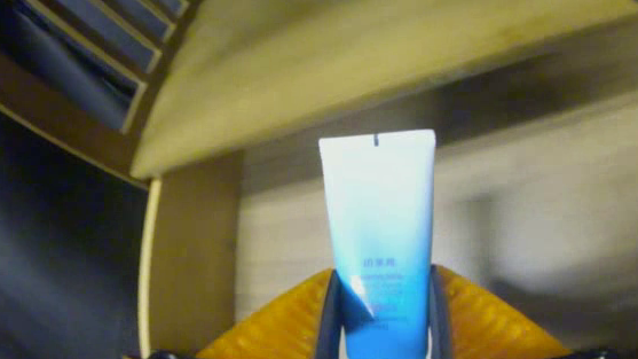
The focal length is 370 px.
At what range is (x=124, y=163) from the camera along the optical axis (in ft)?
1.012

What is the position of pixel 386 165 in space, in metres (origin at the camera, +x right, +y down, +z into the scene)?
(0.022, -0.005, 0.119)

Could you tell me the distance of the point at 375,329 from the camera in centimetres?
13.2

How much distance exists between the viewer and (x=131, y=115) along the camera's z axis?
1.067ft

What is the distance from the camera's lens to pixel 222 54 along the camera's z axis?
12.05 inches

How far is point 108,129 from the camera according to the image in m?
0.299

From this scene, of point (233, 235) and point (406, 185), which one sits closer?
point (406, 185)

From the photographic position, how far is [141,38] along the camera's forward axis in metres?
0.336

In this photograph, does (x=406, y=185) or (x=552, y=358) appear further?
(x=406, y=185)

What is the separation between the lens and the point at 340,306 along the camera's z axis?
0.439ft

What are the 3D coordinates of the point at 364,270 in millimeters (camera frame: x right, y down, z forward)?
(15, 37, 128)

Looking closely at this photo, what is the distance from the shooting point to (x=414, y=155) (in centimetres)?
11.6

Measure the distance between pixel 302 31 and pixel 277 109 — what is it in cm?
7.7

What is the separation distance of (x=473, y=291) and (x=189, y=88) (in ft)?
0.956

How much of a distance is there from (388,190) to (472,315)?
5.4cm

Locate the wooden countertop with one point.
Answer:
(356, 17)

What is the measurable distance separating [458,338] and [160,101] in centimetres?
33.9

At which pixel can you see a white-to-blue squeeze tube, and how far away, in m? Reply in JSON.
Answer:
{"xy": [379, 234], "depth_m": 0.125}

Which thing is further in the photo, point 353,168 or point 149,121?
point 149,121
